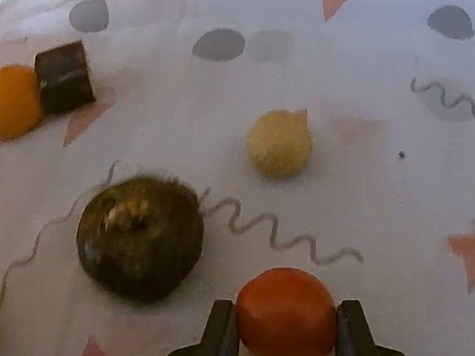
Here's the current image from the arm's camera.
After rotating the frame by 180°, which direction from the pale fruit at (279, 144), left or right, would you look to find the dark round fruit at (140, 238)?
Right
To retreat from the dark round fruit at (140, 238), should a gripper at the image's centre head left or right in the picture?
Right
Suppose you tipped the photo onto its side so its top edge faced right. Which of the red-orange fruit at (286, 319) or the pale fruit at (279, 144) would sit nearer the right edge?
The pale fruit
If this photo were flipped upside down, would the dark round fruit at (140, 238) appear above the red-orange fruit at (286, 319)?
No
